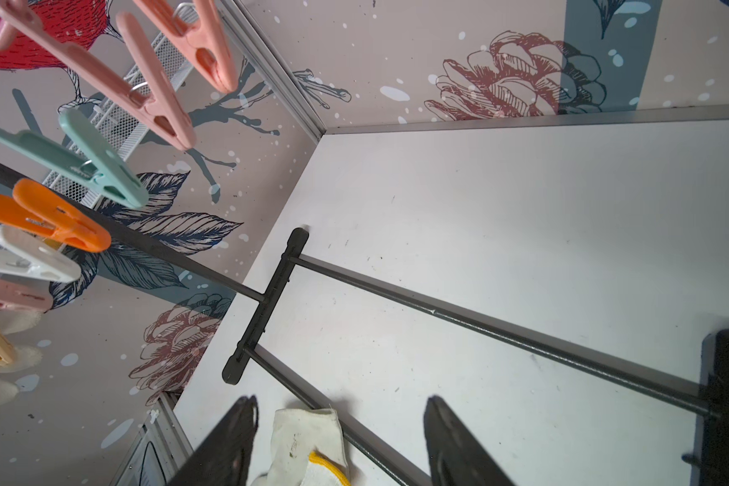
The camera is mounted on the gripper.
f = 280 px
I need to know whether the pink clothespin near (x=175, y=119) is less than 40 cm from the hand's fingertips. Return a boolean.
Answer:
true
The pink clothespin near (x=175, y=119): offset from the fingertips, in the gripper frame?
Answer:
left: 10.5 cm; up: 7.6 cm; forward: 13.2 cm
